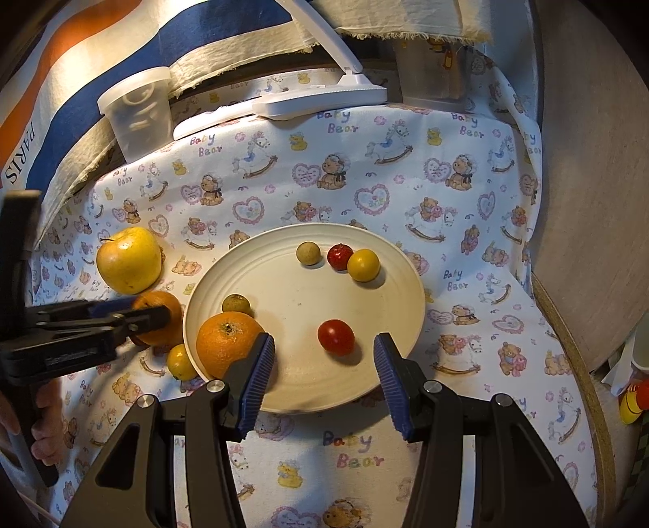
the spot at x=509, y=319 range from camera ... 7.7 inches
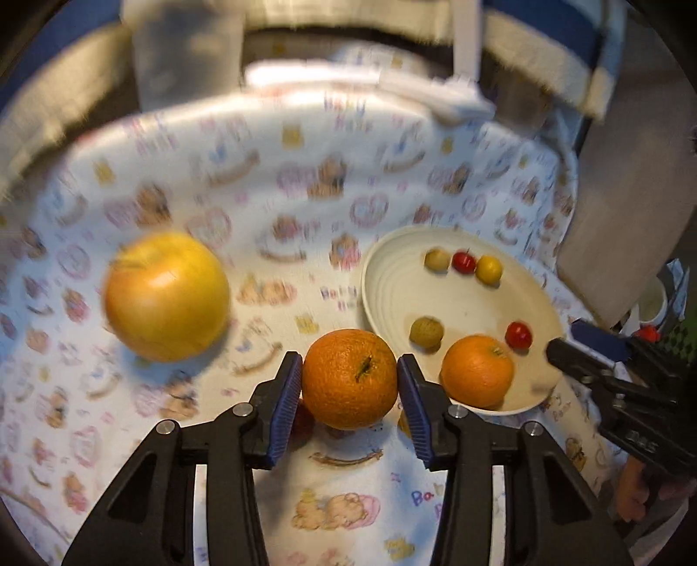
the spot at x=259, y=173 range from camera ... 6.4 inches
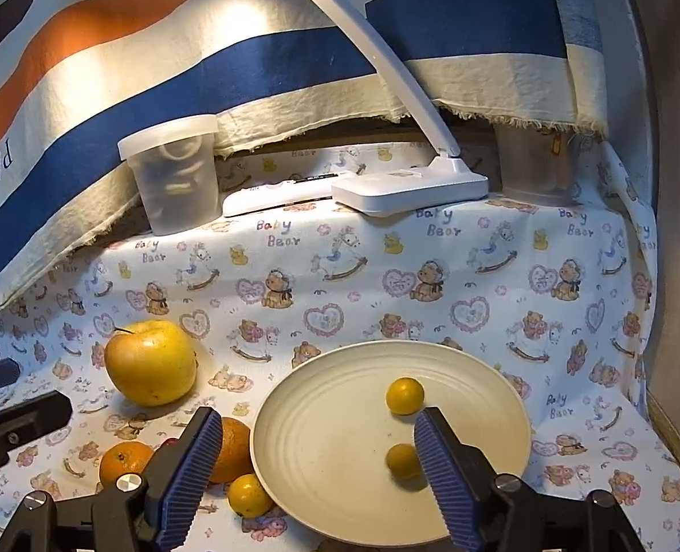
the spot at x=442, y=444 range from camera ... 3.4 inches
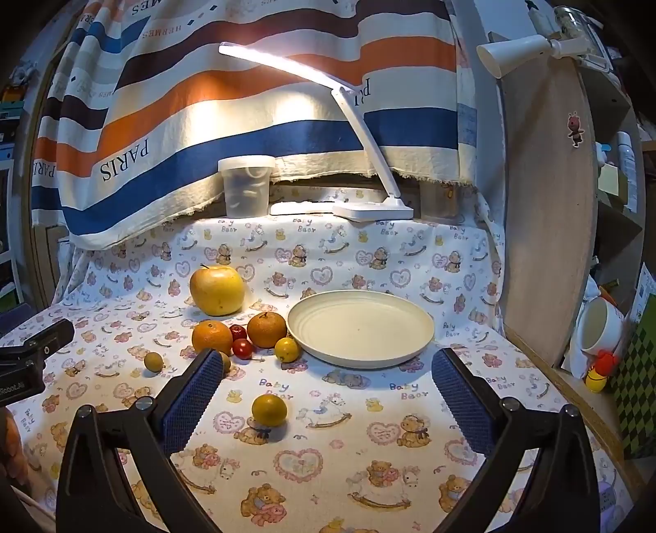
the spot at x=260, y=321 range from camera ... 11.4 inches
